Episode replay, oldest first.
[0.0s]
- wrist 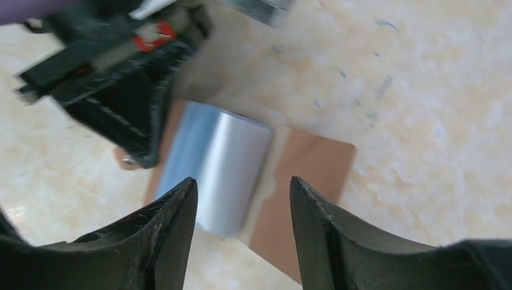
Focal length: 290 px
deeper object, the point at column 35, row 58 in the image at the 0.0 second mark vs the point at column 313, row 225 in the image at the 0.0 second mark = The point at column 35, row 58 in the image at the 0.0 second mark
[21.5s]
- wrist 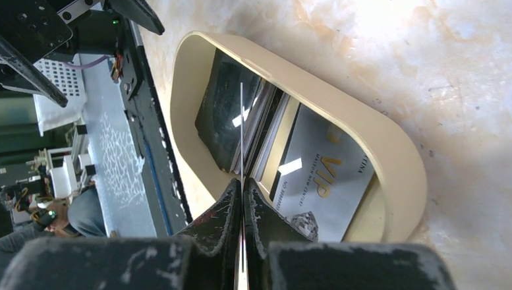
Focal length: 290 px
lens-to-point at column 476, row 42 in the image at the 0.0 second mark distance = 25.8 centimetres
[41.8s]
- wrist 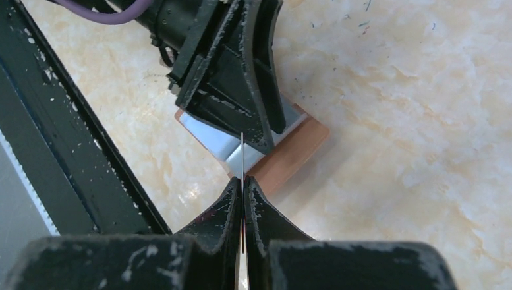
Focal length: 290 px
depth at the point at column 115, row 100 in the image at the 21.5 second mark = 52.0 centimetres
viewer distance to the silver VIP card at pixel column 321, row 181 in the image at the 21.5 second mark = 16.4 centimetres
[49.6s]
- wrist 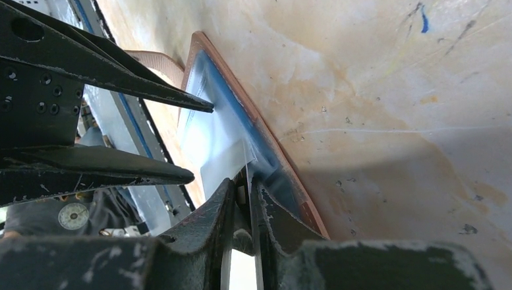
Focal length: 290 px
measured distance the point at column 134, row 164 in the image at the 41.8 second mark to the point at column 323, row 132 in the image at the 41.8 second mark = 23.1 centimetres
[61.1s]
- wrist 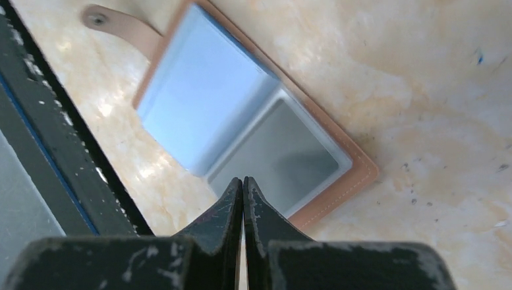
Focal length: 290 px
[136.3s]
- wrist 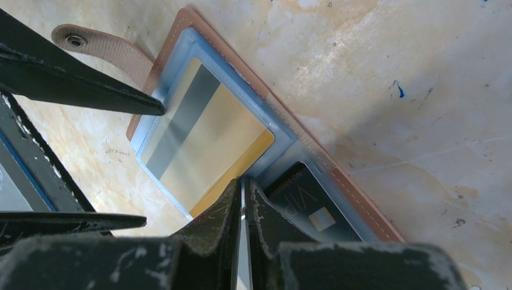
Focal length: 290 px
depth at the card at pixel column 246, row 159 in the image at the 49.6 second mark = 14.6 centimetres
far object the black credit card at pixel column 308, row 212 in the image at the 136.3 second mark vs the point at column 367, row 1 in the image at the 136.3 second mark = The black credit card at pixel column 308, row 212 in the image at the 136.3 second mark
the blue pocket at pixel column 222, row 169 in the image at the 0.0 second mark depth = 22.0 centimetres
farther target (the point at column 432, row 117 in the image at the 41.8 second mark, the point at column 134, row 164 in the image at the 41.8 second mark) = The point at column 134, row 164 in the image at the 41.8 second mark
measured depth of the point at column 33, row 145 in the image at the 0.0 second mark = 22.9 centimetres
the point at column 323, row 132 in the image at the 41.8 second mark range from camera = 27.1 centimetres
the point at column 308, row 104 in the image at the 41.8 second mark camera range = 30.4 centimetres
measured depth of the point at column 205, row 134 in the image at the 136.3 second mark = 14.4 centimetres
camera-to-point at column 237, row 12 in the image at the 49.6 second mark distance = 11.6 centimetres
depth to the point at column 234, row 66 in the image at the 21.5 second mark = 19.5 centimetres
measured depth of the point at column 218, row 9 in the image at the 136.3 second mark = 12.7 centimetres
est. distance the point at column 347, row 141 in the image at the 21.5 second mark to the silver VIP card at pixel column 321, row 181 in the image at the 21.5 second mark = 3.1 centimetres
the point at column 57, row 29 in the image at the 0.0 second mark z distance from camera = 14.0 centimetres
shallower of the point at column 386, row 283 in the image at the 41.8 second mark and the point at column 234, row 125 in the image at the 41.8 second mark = The point at column 386, row 283 in the image at the 41.8 second mark
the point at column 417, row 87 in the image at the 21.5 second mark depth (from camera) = 12.7 centimetres
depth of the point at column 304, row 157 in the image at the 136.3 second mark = 12.6 centimetres
